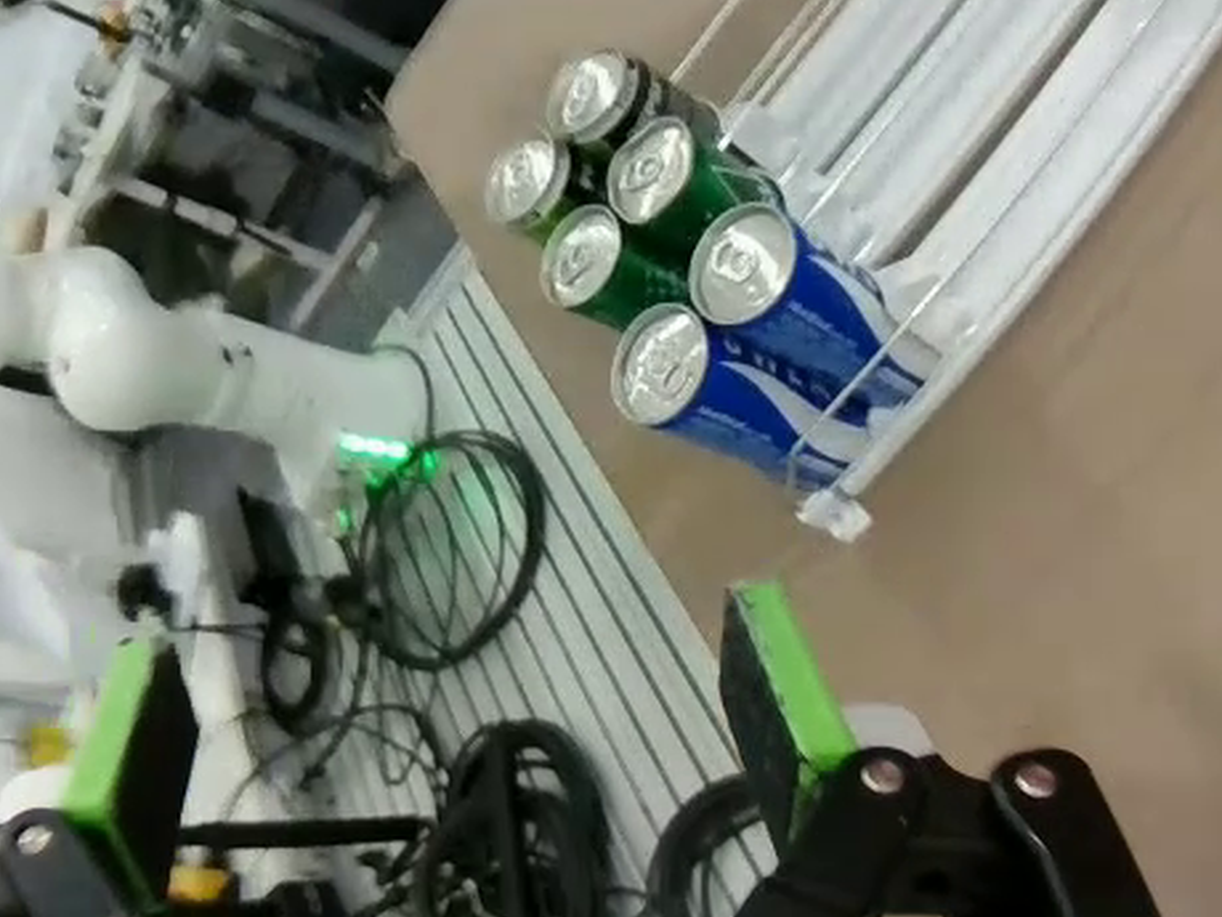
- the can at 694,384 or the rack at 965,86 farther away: The rack.
